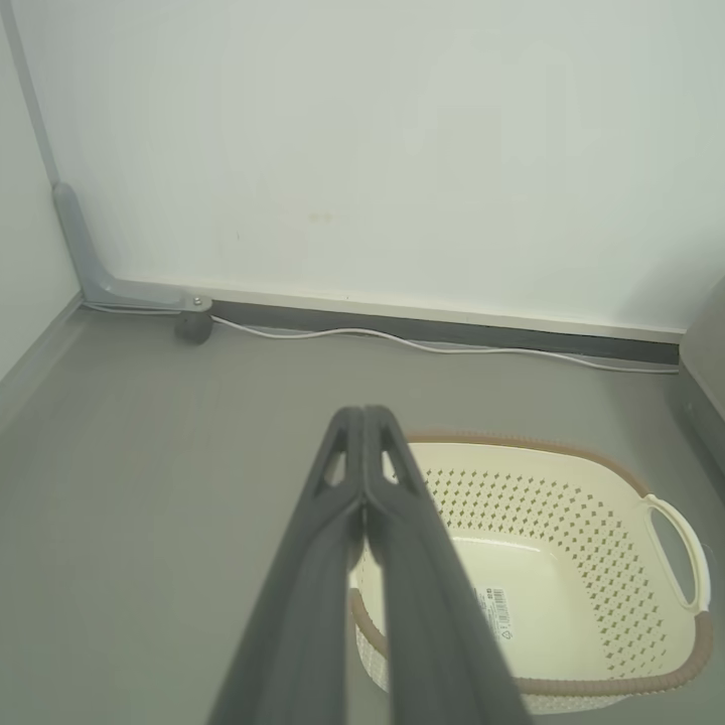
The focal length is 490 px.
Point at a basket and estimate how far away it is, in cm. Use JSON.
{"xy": [602, 632], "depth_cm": 50.9}
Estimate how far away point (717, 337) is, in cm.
67.0
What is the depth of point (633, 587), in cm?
47.7
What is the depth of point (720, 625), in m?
0.543
